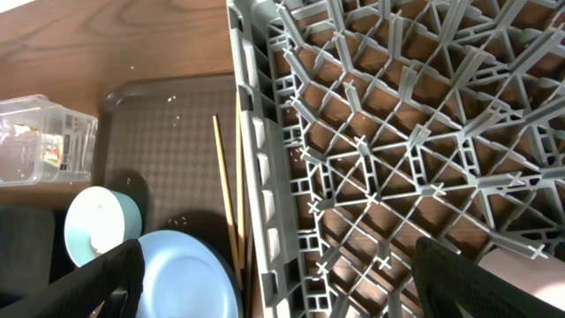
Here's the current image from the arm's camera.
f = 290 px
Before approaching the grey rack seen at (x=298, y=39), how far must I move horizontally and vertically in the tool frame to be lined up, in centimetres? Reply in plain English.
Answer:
It's 2.2 cm to the right and 5.7 cm up in the gripper's frame.
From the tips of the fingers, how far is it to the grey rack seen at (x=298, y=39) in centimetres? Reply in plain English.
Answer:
It measures 32.2 cm.
